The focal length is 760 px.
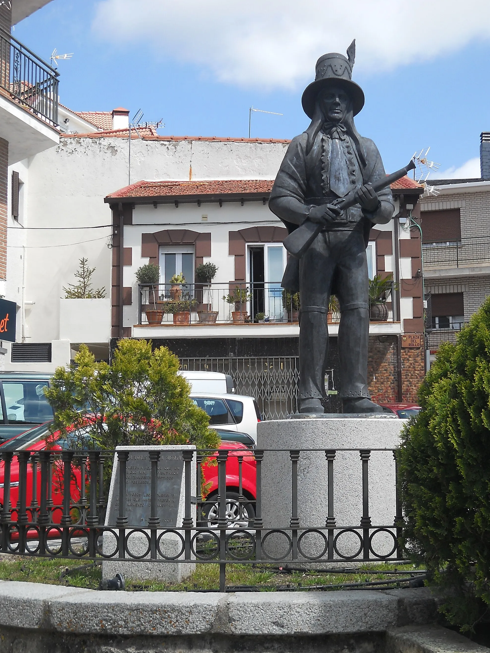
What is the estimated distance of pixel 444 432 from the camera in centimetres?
360

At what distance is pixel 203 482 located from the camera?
23.4 ft

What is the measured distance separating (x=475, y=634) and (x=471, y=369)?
1259 millimetres

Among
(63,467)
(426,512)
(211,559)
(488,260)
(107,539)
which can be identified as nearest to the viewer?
(426,512)

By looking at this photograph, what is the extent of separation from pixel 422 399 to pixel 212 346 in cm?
1894

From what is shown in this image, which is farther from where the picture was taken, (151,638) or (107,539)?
(107,539)

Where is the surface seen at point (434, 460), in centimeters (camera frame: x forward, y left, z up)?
(364, -91, -64)

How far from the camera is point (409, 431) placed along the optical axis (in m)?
4.04

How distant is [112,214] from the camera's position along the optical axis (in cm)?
2388

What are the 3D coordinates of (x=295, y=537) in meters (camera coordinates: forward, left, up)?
(4.44, -0.30, -1.24)

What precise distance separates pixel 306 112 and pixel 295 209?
3.17 feet

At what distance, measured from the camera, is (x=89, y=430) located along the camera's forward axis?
6903 mm

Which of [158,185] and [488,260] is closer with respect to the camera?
[158,185]

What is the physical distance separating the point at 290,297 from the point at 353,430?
17.5m

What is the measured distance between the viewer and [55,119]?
1856 cm

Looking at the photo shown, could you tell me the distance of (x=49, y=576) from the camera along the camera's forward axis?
530cm

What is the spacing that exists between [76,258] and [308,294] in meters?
20.8

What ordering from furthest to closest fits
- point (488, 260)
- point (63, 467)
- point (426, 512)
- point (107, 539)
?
point (488, 260)
point (63, 467)
point (107, 539)
point (426, 512)

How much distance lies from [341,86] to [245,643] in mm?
4073

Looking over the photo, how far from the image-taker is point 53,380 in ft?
23.0

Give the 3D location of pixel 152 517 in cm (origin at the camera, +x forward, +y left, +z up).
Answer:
(433, 53, -109)

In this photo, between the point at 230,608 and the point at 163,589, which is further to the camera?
the point at 163,589

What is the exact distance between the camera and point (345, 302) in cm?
579
